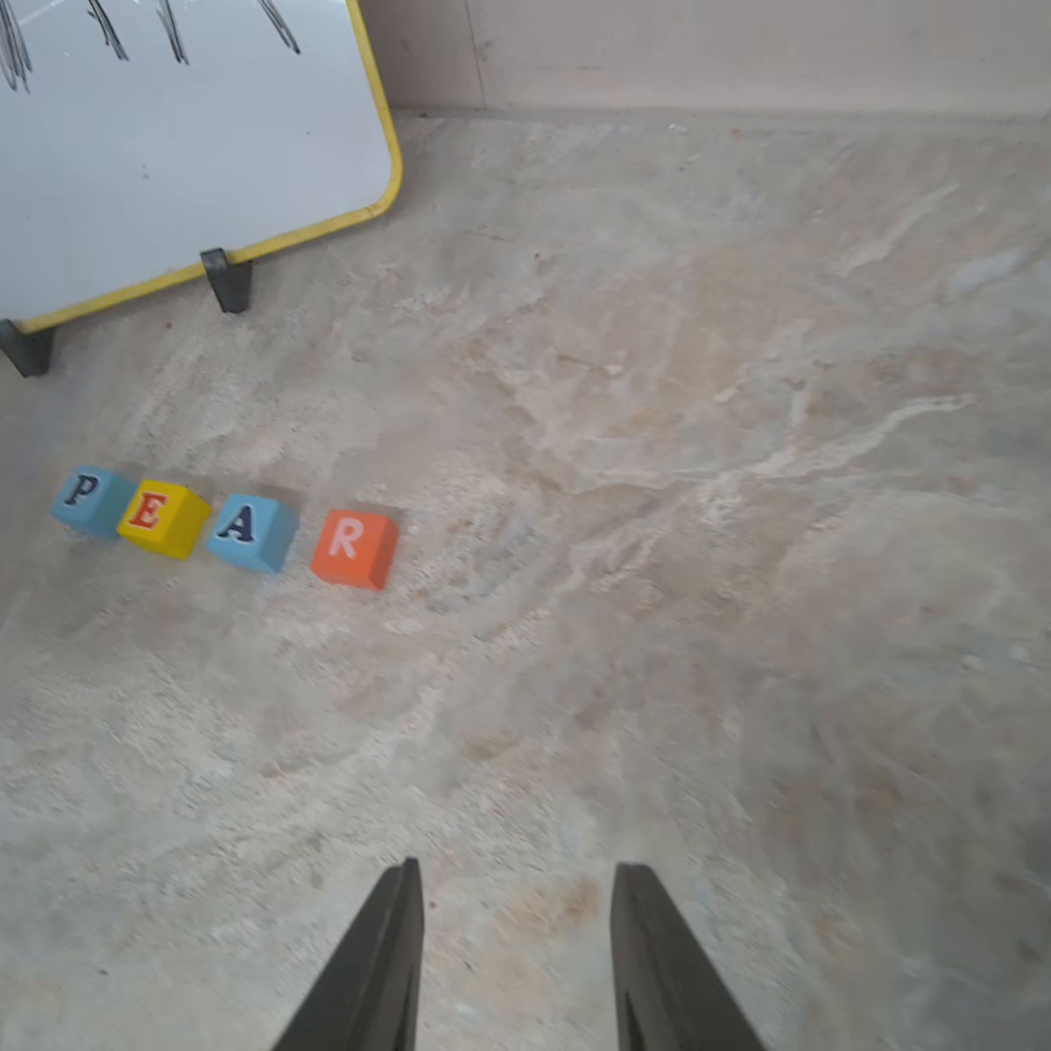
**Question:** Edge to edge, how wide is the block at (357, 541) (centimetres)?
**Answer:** The block at (357, 541): about 3.4 cm.

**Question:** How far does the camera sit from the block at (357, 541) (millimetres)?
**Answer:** Around 271 mm.

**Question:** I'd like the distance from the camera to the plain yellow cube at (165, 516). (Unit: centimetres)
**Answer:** I'd estimate 29.5 cm.

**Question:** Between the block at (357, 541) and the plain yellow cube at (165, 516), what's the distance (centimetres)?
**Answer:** ~10.6 cm

